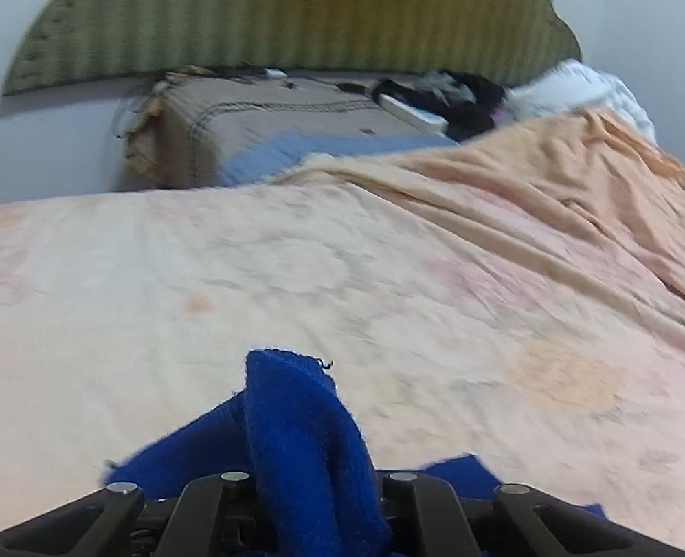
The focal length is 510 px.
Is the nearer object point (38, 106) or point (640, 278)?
point (640, 278)

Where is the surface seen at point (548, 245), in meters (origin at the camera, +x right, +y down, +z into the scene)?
(0.221, -0.038, 0.520)

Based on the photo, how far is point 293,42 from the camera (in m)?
1.311

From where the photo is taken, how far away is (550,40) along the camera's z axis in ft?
5.861

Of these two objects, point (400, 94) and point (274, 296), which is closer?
point (274, 296)

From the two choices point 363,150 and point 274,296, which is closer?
point 274,296

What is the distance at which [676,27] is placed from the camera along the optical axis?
1.562 m

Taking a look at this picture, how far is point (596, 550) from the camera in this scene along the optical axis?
0.228 ft

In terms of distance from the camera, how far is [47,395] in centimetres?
28.9

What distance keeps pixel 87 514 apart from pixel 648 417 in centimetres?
41.6

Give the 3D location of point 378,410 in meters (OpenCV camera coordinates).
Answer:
(0.024, 0.087, 0.331)

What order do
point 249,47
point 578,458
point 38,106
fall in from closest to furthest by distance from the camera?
point 578,458 < point 38,106 < point 249,47

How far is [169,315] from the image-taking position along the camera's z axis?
377 mm

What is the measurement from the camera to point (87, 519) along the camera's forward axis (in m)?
0.073

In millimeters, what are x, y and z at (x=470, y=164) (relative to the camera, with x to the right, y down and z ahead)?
(181, -163, 703)

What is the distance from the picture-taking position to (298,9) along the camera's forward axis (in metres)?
1.257

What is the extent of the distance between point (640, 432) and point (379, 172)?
0.420 metres

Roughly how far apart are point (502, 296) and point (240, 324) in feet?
0.811

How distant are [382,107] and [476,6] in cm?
75.8

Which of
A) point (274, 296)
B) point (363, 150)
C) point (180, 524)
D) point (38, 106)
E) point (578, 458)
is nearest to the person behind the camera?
point (180, 524)

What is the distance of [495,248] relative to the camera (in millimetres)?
533

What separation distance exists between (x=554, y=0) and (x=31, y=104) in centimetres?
183.5

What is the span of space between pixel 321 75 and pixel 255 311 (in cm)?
118.5
